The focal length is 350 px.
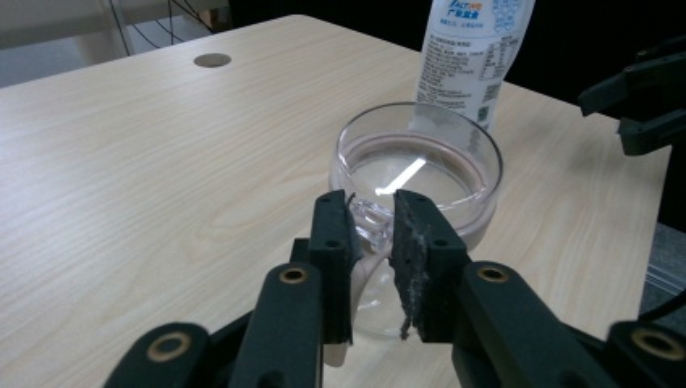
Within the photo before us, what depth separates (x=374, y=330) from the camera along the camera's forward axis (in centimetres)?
20.0

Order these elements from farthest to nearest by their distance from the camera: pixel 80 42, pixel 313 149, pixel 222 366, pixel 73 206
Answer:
pixel 80 42, pixel 313 149, pixel 73 206, pixel 222 366

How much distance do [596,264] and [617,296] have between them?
0.086 feet

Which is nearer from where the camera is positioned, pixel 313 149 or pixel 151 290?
pixel 151 290

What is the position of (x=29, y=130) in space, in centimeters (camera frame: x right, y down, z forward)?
(-29.2, -5.9, 32.5)

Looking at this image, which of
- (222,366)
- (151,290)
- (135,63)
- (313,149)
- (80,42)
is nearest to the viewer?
(222,366)

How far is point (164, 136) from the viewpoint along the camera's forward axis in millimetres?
335

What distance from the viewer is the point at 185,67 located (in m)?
0.46

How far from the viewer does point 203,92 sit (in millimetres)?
407

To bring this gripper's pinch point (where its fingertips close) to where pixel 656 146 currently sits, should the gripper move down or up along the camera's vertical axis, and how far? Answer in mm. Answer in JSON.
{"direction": "up", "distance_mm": 43}

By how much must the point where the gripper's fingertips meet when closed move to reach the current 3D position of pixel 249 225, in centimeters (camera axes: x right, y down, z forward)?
(-7.8, 1.7, 14.6)

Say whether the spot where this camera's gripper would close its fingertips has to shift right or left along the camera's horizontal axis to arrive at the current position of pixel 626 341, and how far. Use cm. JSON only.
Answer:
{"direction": "right", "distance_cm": 3.6}

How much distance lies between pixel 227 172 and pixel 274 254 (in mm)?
101

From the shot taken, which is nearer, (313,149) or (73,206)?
(73,206)

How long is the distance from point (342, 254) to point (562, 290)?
0.727ft

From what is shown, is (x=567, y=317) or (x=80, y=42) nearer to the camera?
(x=567, y=317)

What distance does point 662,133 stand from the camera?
26.5 cm

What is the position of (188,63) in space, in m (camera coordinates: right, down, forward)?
(-0.204, -0.173, 0.466)

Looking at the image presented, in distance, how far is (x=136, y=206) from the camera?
10.42 inches

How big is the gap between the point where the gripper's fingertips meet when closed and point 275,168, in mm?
211

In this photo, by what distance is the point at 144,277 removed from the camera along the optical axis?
0.22 m

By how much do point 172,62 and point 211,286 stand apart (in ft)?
1.21

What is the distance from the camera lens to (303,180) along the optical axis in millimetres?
301

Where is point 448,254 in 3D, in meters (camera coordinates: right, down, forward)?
(0.024, 0.013, 0.077)

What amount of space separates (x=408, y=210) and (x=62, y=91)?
1.487 ft

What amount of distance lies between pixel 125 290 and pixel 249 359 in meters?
0.20

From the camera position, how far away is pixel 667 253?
102.6 centimetres
